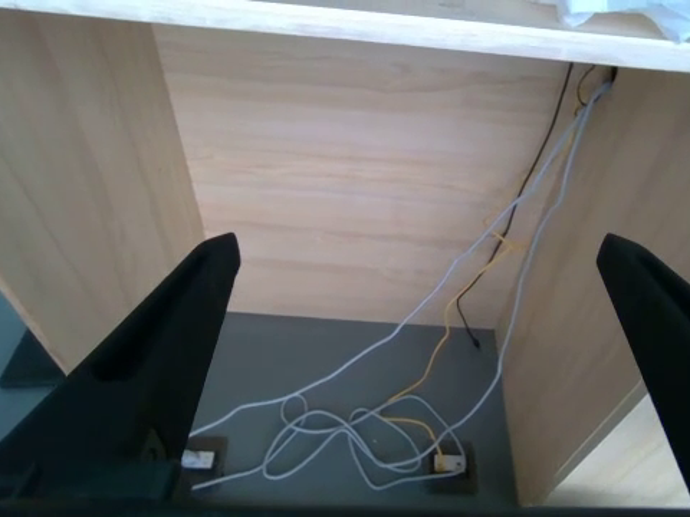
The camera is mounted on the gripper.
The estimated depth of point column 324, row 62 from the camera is 80 cm.
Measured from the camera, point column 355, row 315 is 125 cm away.
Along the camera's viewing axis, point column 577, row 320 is 77 cm out.
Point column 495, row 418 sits 108 cm from the camera.
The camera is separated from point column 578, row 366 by 76 cm.
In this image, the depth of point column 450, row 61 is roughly 78 cm.
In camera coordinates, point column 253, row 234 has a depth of 109 cm.
